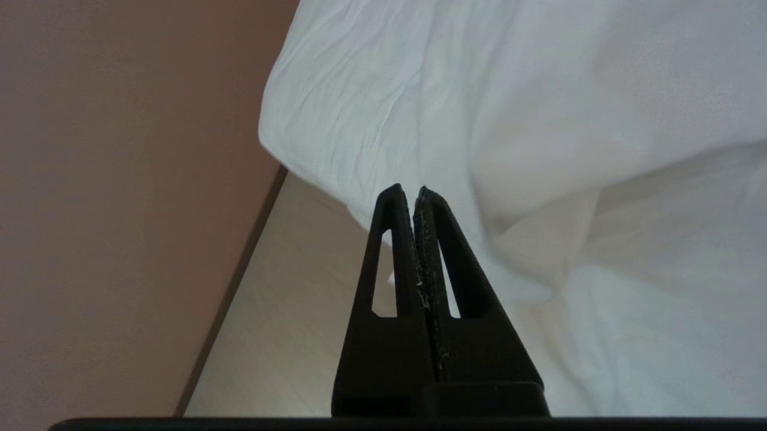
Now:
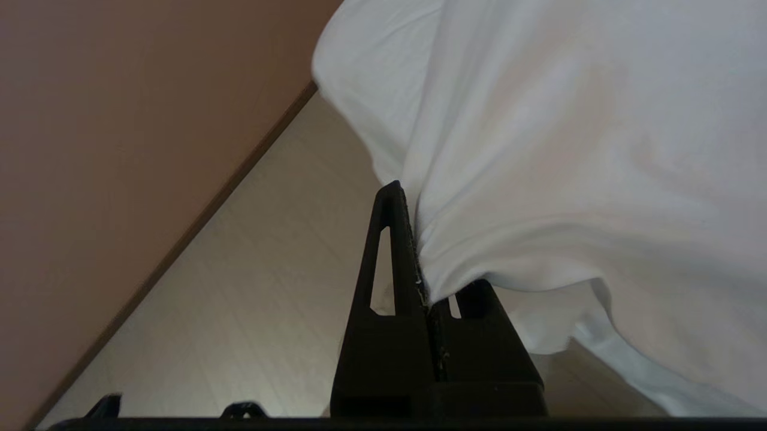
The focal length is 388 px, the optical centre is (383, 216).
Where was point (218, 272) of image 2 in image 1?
[257, 331]
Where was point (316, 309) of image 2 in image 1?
hidden
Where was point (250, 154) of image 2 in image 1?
[259, 215]
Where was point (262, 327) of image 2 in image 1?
[304, 375]
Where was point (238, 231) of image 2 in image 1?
[266, 289]
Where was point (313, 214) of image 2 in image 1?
[325, 257]
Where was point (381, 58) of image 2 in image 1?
[303, 122]
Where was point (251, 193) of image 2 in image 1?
[270, 250]
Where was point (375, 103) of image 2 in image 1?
[308, 164]
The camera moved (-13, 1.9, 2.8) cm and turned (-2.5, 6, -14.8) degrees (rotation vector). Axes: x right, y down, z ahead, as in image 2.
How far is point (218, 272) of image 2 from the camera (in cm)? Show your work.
Same point in image 1: (257, 331)
Lens distortion: small
With the camera's turn undone = (257, 331) rotated by (2.5, -6, 14.8) degrees = (188, 275)
Parallax in x = 188 - 218 = -30 px
Pixels from centre = 188 - 383 = -195 px
Depth = (focal length * move right - pixels from centre * move ahead) / parallax = (388 * (-13) - (-195) * 2.8) / (-30) = (-5044 - (-546)) / (-30) = -4498 / (-30) = 149.9 cm
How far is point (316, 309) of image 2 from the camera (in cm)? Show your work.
Same point in image 1: hidden, so can't triangulate
Depth: about 116.9 cm
